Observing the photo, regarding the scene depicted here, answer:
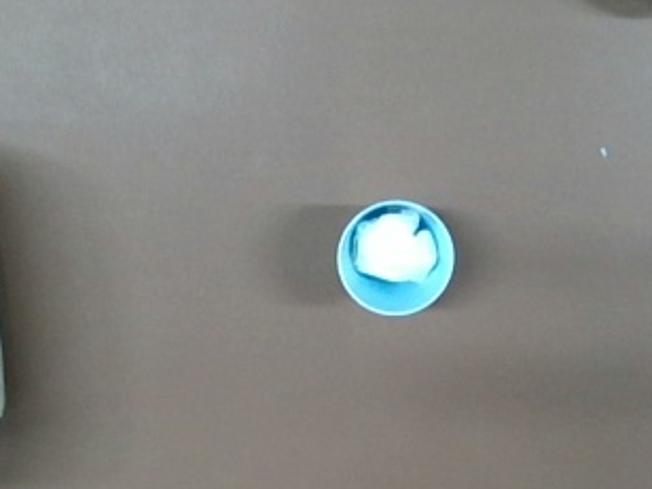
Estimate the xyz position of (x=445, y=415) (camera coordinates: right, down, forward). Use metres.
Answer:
(0.094, 0.136, 0.640)

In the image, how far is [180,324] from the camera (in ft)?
2.079

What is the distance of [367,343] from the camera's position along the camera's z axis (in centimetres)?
63.4

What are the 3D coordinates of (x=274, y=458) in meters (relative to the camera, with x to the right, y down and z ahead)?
(-0.041, 0.171, 0.647)

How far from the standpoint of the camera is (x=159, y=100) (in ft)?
2.007

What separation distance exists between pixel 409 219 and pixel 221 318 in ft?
0.557

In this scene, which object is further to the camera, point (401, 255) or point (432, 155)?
point (432, 155)

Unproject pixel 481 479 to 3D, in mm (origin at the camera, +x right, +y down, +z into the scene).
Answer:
(125, 188, 646)

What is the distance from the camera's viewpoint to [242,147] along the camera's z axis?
2.019 feet

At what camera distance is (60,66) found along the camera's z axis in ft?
1.999

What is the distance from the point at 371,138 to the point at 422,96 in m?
0.048

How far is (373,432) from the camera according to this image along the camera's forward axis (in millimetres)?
643

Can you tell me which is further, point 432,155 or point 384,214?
point 432,155

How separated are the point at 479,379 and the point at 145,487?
0.281 m

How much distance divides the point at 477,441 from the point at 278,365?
169 mm

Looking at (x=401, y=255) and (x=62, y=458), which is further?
(x=62, y=458)

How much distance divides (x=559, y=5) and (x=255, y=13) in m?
0.220

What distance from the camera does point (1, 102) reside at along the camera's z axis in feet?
2.012

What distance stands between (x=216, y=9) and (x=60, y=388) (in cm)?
31.4

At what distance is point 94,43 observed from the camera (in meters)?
0.607

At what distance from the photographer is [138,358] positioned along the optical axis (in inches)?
25.11
